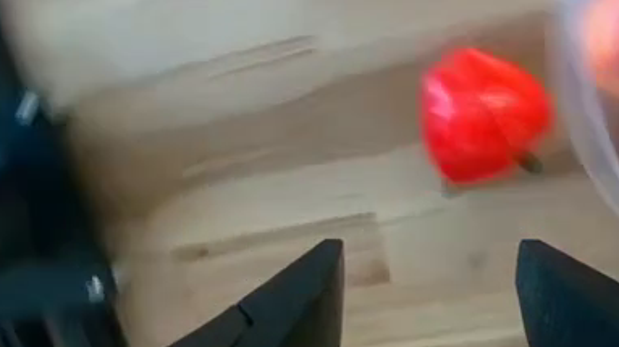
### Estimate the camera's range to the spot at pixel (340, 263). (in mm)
99 millimeters

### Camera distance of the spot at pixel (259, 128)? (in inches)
11.6 inches

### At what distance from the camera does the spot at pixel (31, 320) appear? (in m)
0.335 meters

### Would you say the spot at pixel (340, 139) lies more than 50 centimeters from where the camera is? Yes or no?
no

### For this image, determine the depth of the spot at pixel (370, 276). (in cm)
29.8 centimeters

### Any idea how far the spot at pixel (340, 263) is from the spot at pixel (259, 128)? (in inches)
7.9 inches

